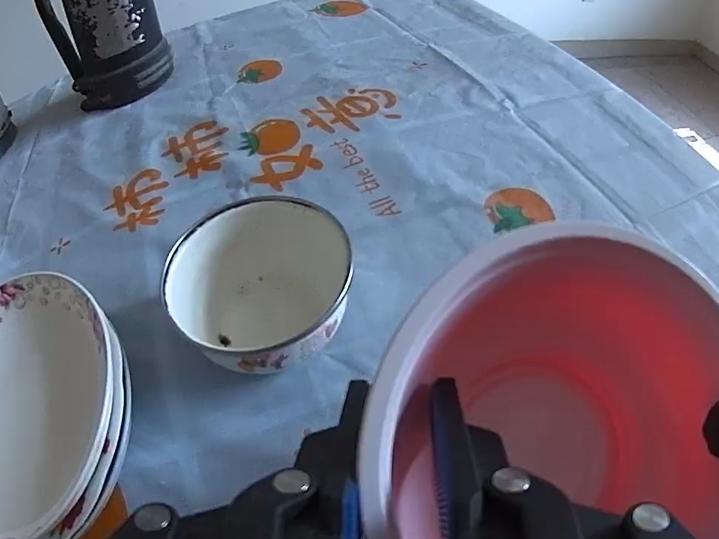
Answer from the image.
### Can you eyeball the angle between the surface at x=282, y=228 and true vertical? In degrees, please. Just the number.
24

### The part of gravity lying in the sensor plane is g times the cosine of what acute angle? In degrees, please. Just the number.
51

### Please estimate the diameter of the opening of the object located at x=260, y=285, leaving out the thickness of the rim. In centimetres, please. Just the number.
10.0

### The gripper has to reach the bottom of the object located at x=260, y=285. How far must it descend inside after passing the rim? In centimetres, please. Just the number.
4.7

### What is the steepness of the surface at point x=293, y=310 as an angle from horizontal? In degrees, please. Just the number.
3

